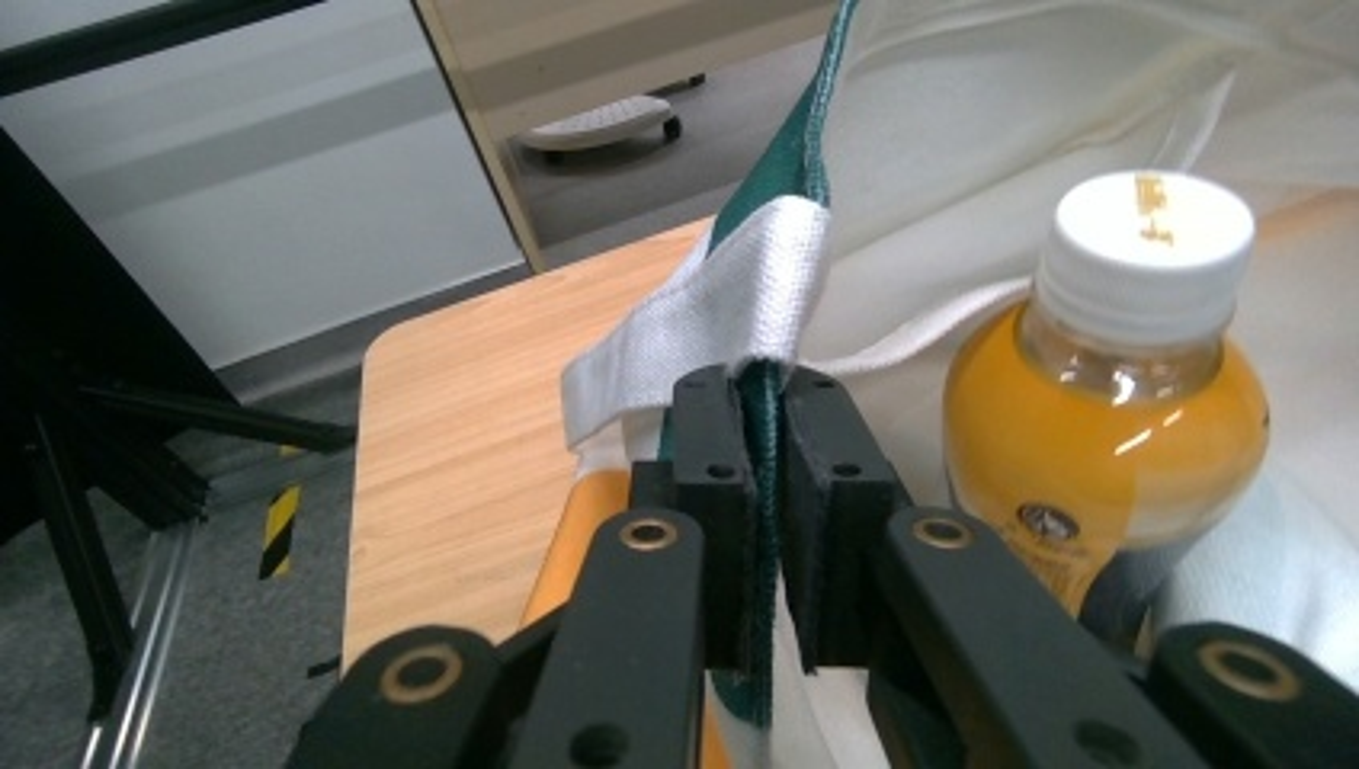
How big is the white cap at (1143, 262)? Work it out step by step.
Real size ≈ 3.1 cm
Edges: (1120, 342), (1169, 173)
Size in the image = √((1169 − 1120)² + (342 − 173)²) = 176 px
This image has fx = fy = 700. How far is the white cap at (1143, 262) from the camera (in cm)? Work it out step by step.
Distance = focal length × real size ÷ size in the image = 700 × 3.1 ÷ 176 = 12.3 cm
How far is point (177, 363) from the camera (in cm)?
114.0
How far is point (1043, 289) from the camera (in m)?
0.13
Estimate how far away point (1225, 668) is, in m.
0.06
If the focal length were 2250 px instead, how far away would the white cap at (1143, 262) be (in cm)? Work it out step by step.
Distance = focal length × real size ÷ size in the image = 2250 × 3.1 ÷ 176 = 39.6 cm
